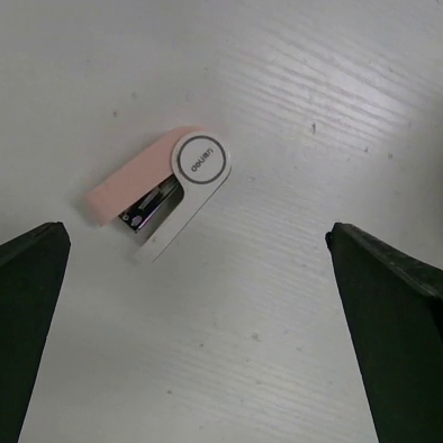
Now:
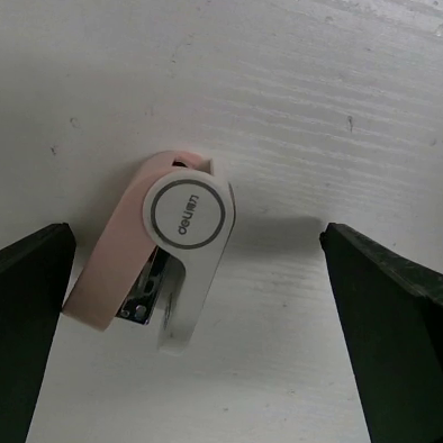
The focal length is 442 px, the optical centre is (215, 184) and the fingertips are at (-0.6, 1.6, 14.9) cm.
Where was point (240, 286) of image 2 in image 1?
[216, 220]
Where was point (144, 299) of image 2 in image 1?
[143, 212]
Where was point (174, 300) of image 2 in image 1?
[163, 221]
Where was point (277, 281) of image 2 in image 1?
[244, 223]
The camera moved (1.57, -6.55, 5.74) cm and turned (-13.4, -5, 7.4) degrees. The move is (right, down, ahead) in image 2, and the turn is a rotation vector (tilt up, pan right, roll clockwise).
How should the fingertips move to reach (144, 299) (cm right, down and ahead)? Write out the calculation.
In image 1: (143, 212)
Lens distortion: small
Without the rotation = (143, 212) rotated by (13.4, 5, -7.4) degrees = (179, 115)
Parallax in y = 115 - 299 = -184 px
Pixels from centre = 115 - 184 = -69 px
Depth = (focal length * move down - pixels from centre * move ahead) / parallax = (442 * (-6.55) - (-69) * 5.74) / (-184) = (-2895.1 - (-396.06)) / (-184) = -2499.04 / (-184) = 13.6 cm
Right of the camera = (x - centre x) * depth / focal length = (144 - 215) * 13.6 / 442 = -2.2 cm
Down from the camera = (y - centre y) * depth / focal length = (299 - 184) * 13.6 / 442 = 3.5 cm
Offset = (right, down, depth) - fingertips = (-2.2, 3.5, 13.6) - (-0.6, 1.6, 14.9) = (-1.6, 1.9, -1.3) cm
Is that point where the fingertips would close? yes
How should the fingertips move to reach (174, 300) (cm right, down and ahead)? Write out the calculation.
In image 1: (163, 221)
Lens distortion: small
Without the rotation = (163, 221) rotated by (13.4, 5, -7.4) degrees = (200, 121)
Parallax in y = 121 - 300 = -179 px
Pixels from centre = 121 - 184 = -63 px
Depth = (focal length * move down - pixels from centre * move ahead) / parallax = (442 * (-6.55) - (-63) * 5.74) / (-179) = (-2895.1 - (-361.62)) / (-179) = -2533.48 / (-179) = 14.2 cm
Right of the camera = (x - centre x) * depth / focal length = (174 - 215) * 14.2 / 442 = -1.3 cm
Down from the camera = (y - centre y) * depth / focal length = (300 - 184) * 14.2 / 442 = 3.7 cm
Offset = (right, down, depth) - fingertips = (-1.3, 3.7, 14.2) - (-0.6, 1.6, 14.9) = (-0.7, 2.1, -0.7) cm
Is that point where the fingertips would close? yes
